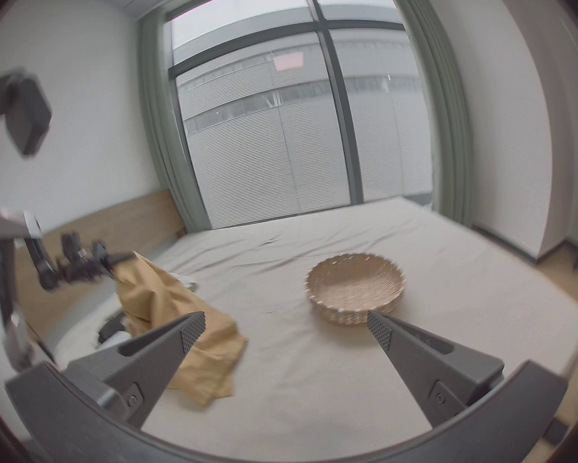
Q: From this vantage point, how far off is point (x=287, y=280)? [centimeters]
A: 64.7 cm
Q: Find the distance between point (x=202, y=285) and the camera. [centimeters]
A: 72.3 cm
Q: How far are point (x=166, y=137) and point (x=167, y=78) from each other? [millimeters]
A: 592 mm
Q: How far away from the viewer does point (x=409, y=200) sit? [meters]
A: 1.299 m
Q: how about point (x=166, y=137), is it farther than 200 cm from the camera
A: no
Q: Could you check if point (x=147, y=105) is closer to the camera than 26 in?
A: no
